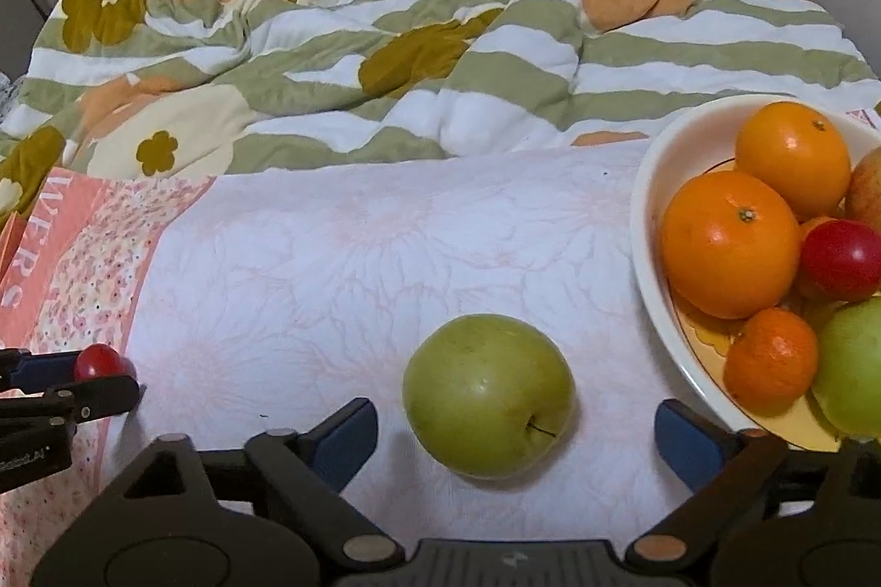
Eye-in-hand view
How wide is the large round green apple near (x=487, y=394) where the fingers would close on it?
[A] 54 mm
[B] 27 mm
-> [A]
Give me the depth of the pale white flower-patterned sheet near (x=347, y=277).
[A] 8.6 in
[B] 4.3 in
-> [A]
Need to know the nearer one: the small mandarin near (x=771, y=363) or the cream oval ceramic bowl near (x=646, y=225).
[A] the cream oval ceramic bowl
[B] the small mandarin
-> [B]
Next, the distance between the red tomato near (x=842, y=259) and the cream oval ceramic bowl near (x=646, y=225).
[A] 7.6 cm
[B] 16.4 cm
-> [A]
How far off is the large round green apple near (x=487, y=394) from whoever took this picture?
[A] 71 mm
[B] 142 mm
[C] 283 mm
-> [B]
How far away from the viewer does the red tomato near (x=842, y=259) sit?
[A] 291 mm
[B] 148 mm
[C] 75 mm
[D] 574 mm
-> [B]
